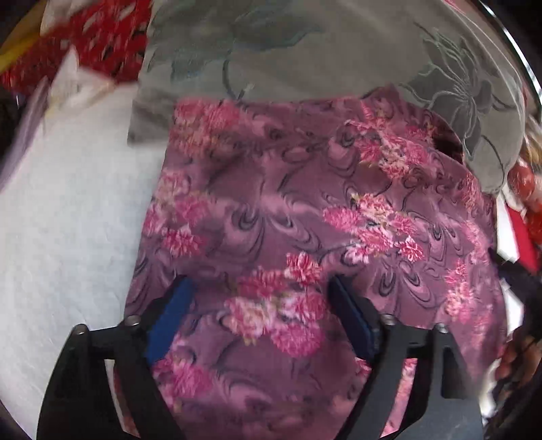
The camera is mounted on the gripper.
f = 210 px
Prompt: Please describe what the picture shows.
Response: A two-jawed gripper is positioned over a purple cloth with a pink floral pattern, which lies on a white surface beside a grey patterned fabric and some red items.

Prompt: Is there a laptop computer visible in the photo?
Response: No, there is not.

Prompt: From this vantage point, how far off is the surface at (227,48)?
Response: 115 mm

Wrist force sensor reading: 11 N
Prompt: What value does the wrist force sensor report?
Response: 11 N

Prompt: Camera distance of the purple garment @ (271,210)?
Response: 122 mm

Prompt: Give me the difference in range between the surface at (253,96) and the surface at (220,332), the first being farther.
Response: 46 mm

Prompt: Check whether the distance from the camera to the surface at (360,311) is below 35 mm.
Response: no

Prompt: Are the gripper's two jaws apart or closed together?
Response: The two jaws are apart.

